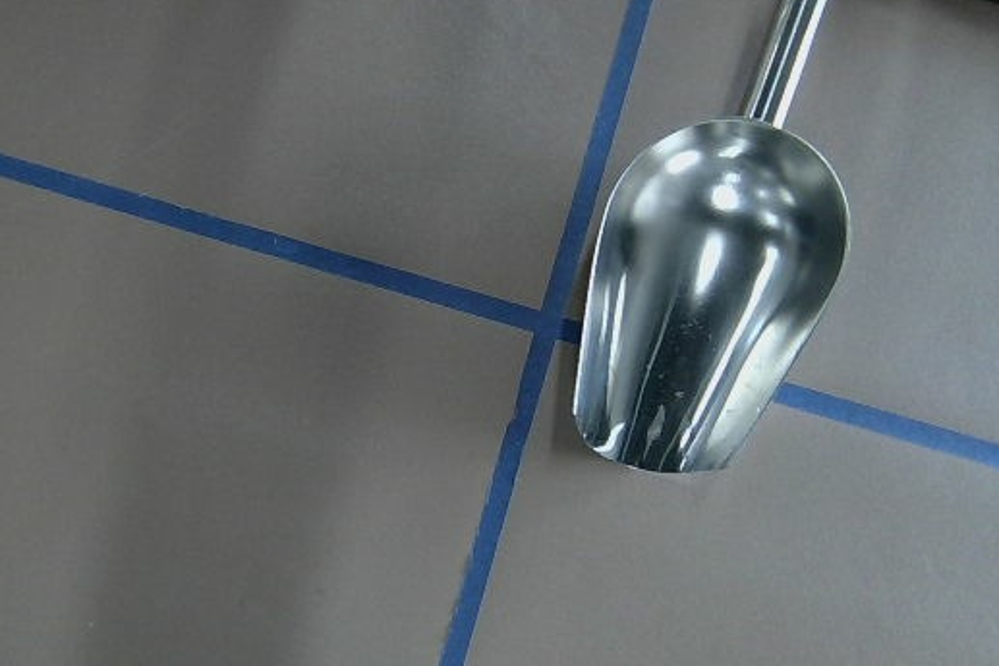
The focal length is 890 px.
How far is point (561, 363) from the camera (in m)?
0.391
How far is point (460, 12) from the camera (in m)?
0.405
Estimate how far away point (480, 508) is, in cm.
38.5
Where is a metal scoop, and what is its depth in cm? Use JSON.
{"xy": [723, 234], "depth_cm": 35.5}
